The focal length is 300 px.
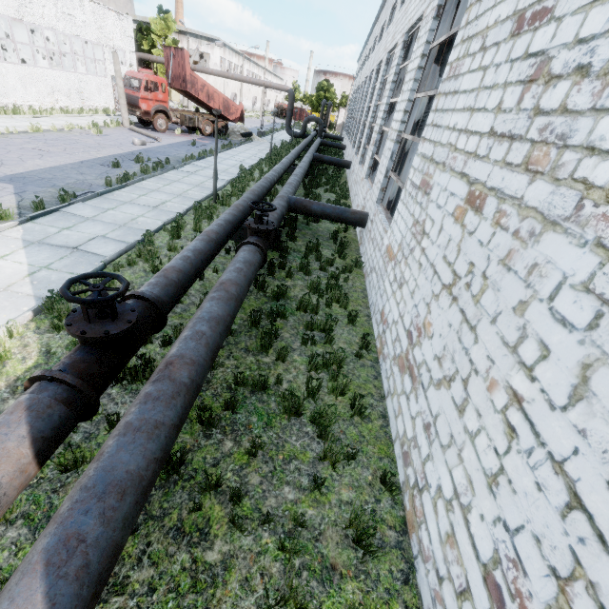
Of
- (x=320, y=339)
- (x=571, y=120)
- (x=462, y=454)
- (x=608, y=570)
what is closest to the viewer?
(x=608, y=570)

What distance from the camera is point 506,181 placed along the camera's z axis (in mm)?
3223

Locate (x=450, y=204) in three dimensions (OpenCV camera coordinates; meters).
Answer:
(2.14, -1.47, 4.46)

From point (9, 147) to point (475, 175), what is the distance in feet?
62.9

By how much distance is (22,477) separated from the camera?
257cm

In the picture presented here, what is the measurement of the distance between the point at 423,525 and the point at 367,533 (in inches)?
27.6

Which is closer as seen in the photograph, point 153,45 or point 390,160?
point 390,160

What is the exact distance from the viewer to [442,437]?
3.42 m

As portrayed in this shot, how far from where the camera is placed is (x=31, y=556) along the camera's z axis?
80.8 inches

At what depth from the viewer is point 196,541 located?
327 centimetres

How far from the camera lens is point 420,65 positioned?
8.17 meters

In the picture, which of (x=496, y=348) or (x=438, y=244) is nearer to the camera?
(x=496, y=348)

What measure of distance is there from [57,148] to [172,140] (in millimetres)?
9488

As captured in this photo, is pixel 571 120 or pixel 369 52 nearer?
pixel 571 120

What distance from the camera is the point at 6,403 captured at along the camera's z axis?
4.12 metres

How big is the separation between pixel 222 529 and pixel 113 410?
226 centimetres

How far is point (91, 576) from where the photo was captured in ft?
6.81

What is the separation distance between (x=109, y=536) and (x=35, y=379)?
1.82 m

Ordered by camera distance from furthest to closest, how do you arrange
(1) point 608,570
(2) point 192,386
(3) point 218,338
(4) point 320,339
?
(4) point 320,339 > (3) point 218,338 > (2) point 192,386 > (1) point 608,570

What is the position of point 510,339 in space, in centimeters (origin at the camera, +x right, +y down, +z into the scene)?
(182, 31, 269)

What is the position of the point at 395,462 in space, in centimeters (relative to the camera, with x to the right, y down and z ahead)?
(133, 233, 447)

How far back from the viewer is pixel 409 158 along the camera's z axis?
9.91m

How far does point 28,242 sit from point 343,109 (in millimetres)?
73716
